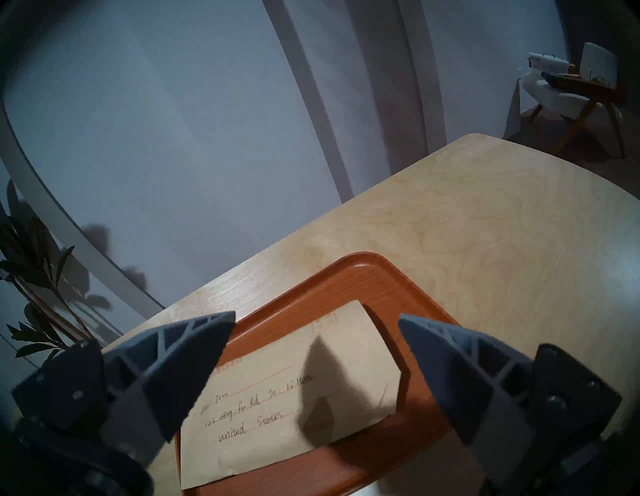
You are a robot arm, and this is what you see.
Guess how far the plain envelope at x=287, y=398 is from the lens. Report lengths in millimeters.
158
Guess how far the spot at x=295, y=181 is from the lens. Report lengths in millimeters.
1246
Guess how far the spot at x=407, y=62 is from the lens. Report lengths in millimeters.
1309
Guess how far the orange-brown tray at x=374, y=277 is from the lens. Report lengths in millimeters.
232
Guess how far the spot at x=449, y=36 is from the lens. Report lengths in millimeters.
1108
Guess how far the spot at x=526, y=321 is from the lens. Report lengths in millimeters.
157
